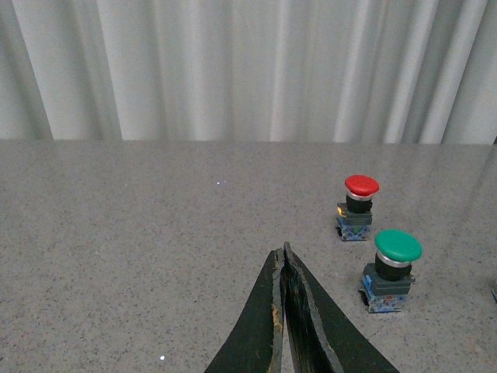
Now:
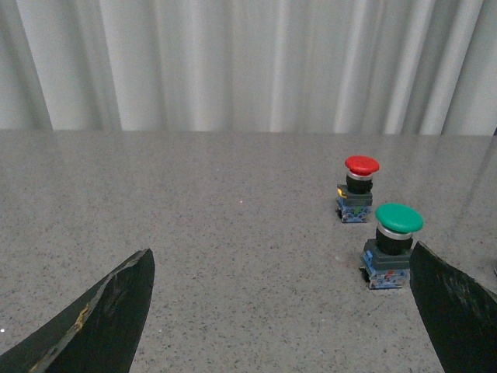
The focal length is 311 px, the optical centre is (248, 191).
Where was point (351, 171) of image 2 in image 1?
[351, 191]
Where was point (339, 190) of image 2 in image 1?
[339, 209]
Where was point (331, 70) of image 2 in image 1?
[332, 80]
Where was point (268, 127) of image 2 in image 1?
[268, 136]
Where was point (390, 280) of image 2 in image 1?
[389, 305]
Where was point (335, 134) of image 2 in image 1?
[335, 144]
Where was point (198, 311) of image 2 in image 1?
[199, 337]
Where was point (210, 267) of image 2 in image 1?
[211, 290]
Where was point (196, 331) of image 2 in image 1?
[197, 358]
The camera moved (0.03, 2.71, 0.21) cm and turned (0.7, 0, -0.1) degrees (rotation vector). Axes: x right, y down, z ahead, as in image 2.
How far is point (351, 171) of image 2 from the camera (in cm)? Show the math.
Match in image 1: (351, 191)
Lens distortion: small
Corrected for the turn = (351, 191) rotated by (-0.7, 0, 0.1) degrees = (351, 195)
Shift in y = 195 − 171 = 24 px
Pixels from centre = 195 − 191 = 4 px
Depth = (focal length × move down − pixels from centre × move ahead) / shift = (311 × 2.71 − 4 × 0.21) / 24 = (842.81 − 0.84) / 24 = 841.97 / 24 = 35.1 cm
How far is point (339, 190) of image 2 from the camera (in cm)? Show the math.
Match in image 1: (339, 209)
Lens distortion: small
Corrected for the turn = (339, 209) rotated by (-0.7, 0, 0.1) degrees = (339, 213)
Shift in y = 213 − 190 = 23 px
Pixels from centre = 213 − 191 = 22 px
Depth = (focal length × move down − pixels from centre × move ahead) / shift = (311 × 2.71 − 22 × 0.21) / 23 = (842.81 − 4.62) / 23 = 838.19 / 23 = 36.4 cm
